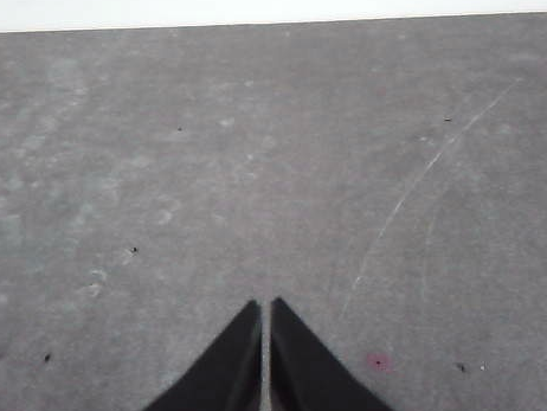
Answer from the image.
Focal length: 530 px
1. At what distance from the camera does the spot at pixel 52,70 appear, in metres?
roughly 0.573 metres
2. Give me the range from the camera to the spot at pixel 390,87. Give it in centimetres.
roughly 51.0 centimetres
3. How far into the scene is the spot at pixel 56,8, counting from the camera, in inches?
roughly 26.2 inches
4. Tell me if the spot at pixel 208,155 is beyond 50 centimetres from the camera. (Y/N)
N
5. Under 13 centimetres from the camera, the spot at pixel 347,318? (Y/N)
N
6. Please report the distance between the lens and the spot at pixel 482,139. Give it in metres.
roughly 0.423 metres
